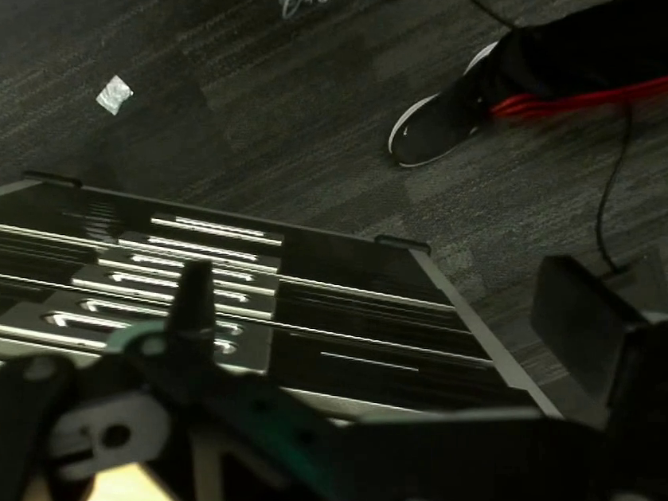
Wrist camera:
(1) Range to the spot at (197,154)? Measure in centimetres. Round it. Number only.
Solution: 122
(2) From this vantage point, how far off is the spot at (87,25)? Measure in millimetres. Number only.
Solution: 1154
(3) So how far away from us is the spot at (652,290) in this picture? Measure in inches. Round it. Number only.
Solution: 53
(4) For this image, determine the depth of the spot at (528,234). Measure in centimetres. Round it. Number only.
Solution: 129
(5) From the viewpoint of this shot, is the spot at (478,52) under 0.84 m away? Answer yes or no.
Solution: no
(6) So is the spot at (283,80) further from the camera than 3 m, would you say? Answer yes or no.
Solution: no
